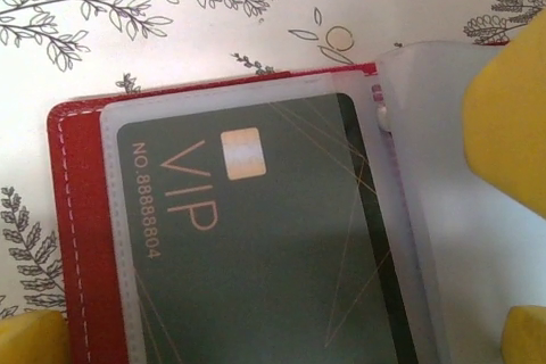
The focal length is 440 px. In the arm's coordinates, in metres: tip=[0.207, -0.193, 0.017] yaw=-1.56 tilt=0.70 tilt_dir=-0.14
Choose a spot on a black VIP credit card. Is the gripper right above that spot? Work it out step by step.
Black VIP credit card: pixel (276, 330)
Going straight down, the gripper lands at: (285, 328)
Gap right in the picture ≈ -0.002 m
Gap up in the picture ≈ 0.000 m
Picture right, in the arm's axes = (cos(yaw), sin(yaw)) = (cos(-1.56), sin(-1.56)) = (0.011, -1.000)
Picture up, in the arm's axes = (-sin(yaw), cos(yaw)) = (1.000, 0.011)
Move = gap right × picture right + gap up × picture up = -0.002 × (0.011, -1.000) + 0.000 × (1.000, 0.011) = (0.000, 0.002) m
Goal = tip + move = (0.207, -0.193) + (0.000, 0.002) = (0.207, -0.191) m
Distance to move = √(0.000² + 0.002²) = 0.002 m
Lined up (within 0.02 m)? 0.002 < 0.02, so yes
